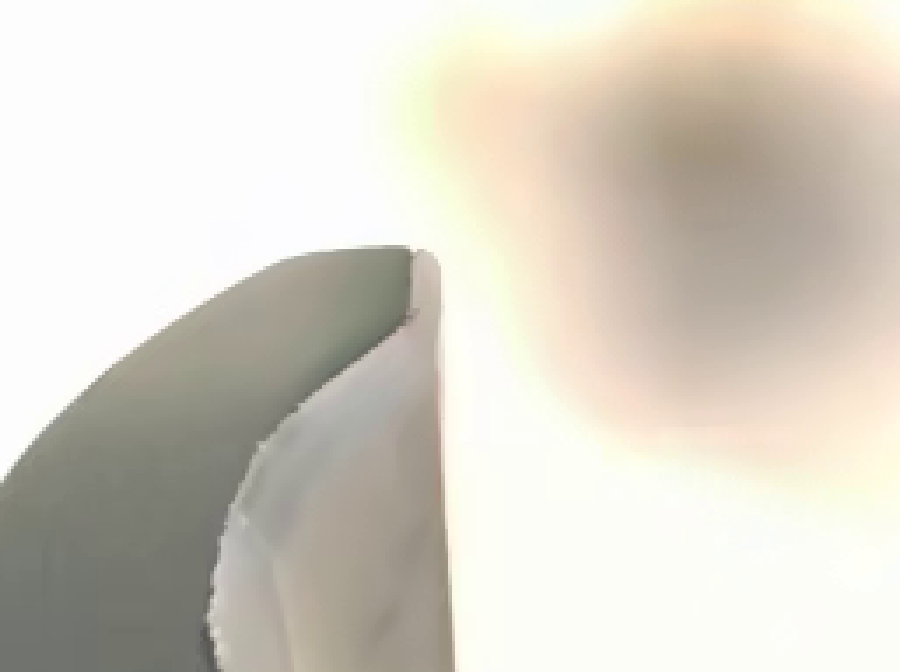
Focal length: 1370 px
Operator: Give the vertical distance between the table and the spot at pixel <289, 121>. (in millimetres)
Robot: 0 mm
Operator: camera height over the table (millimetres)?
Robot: 275 mm
